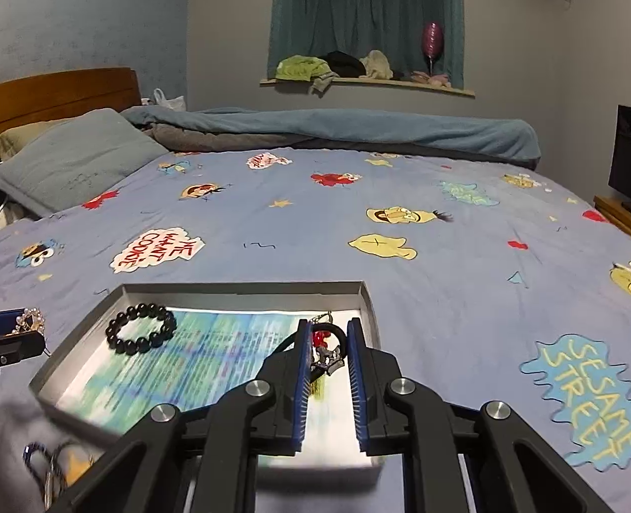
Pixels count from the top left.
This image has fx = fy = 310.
[request] Depth reading at the pillow at (71, 162)? A rough figure will do.
[reply] 73cm.
[request] Is the point at (102, 131) nearer the camera than the point at (135, 73) is?
[reply] Yes.
[request] For this image, is the camera closer to the point at (542, 102) or not, when compared with the point at (163, 321)?
[reply] No.
